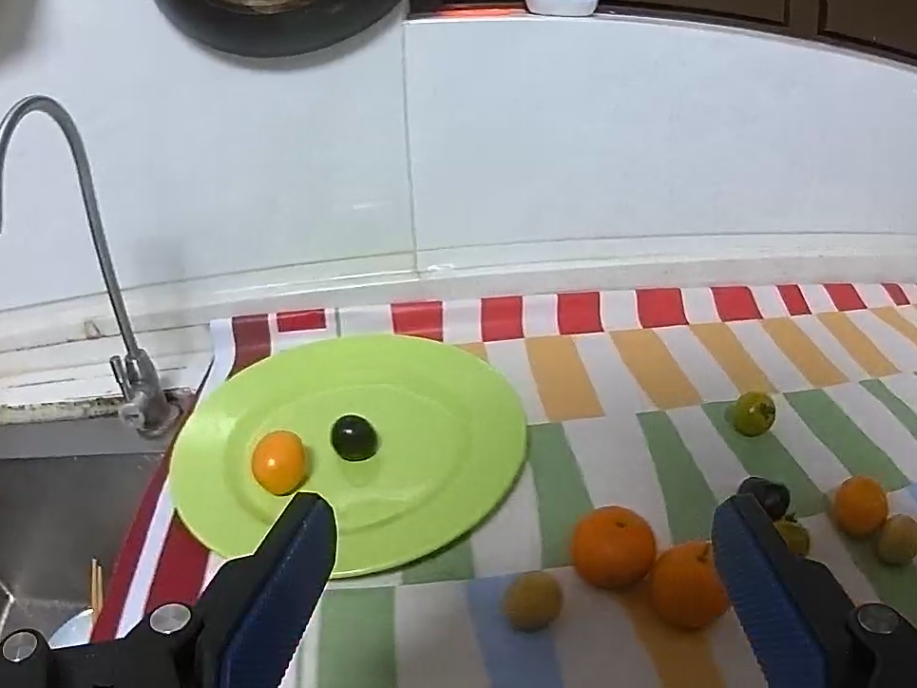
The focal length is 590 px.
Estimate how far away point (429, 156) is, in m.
0.427
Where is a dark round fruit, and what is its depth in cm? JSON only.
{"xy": [353, 437], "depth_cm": 32.6}
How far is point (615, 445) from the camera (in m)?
0.355
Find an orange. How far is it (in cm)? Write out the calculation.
Pixel: (612, 540)
Edge pixels: (571, 547), (656, 547)
Size in the image = 656 - 571 = 85 px
Real size: about 3.9 cm
Depth = focal length * real size / size in the image = 590 * 3.9 / 85 = 27.1 cm
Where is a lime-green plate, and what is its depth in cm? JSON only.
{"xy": [448, 420], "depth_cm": 36.6}
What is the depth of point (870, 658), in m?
0.063
